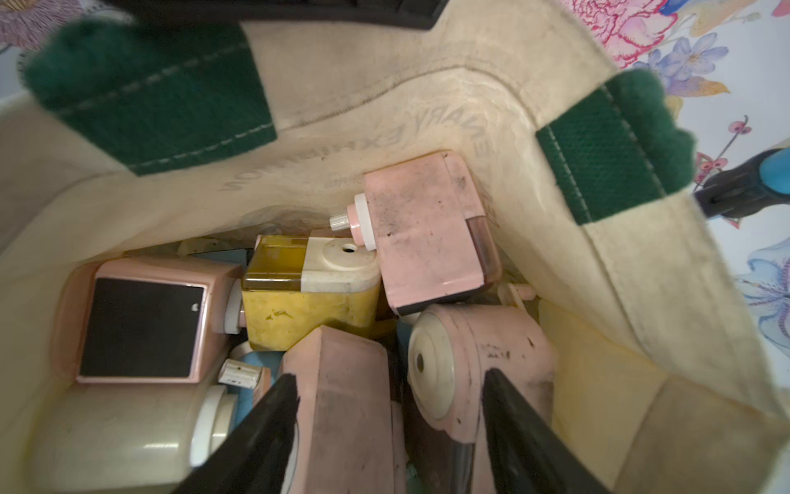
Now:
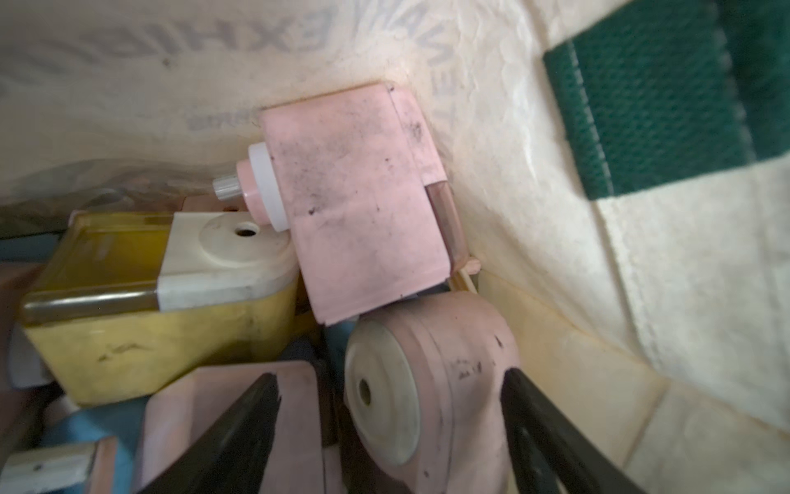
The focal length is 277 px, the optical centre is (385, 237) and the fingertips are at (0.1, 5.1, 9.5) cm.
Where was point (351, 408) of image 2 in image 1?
[411, 378]
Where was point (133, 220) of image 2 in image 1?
[285, 241]
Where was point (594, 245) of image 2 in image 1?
[590, 259]
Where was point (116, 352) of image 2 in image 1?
[275, 315]
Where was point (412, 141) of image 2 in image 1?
[457, 189]
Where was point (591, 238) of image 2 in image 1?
[588, 254]
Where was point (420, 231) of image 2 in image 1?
[460, 249]
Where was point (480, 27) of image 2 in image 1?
[499, 117]
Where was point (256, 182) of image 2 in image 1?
[358, 217]
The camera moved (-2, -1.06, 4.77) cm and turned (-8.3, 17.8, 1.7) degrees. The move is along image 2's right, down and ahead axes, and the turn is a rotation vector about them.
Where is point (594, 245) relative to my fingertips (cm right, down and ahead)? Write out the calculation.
In image 1: (590, 259)
Lens distortion: small
Without the rotation = (590, 259) rotated by (8.3, -17.8, -1.7) degrees = (479, 214)
Shift in x = 479 - 594 = -115 px
Pixels from centre = 479 - 385 = 94 px
Depth = (focal length * move right - pixels from centre * move ahead) / shift = (277 * (-2) - 94 * 4.77) / (-115) = (-554 - 448.38) / (-115) = -1002.38 / (-115) = 8.7 cm
Right of the camera = (x - centre x) * depth / focal length = (594 - 385) * 8.7 / 277 = 6.6 cm
Down from the camera = (y - centre y) * depth / focal length = (245 - 237) * 8.7 / 277 = 0.3 cm
From the fingertips = (right, down, depth) - fingertips = (6.6, 0.3, 8.7) - (0.1, 5.1, 9.5) = (6.5, -4.8, -0.8) cm
Between the fingers? no
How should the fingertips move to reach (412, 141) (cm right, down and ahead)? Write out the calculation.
In image 1: (457, 189)
Lens distortion: small
Without the rotation = (457, 189) rotated by (8.3, -17.8, -1.7) degrees = (368, 147)
Shift in x = 368 - 412 = -44 px
Pixels from centre = 368 - 385 = -17 px
Depth = (focal length * move right - pixels from centre * move ahead) / shift = (277 * (-2) - (-17) * 4.77) / (-44) = (-554 - (-81.09)) / (-44) = -472.91 / (-44) = 10.7 cm
Right of the camera ~ 1.0 cm
Down from the camera ~ -3.5 cm
From the fingertips = (right, down, depth) - fingertips = (1.0, -3.5, 10.7) - (0.1, 5.1, 9.5) = (0.9, -8.6, 1.2) cm
Between the fingers? no
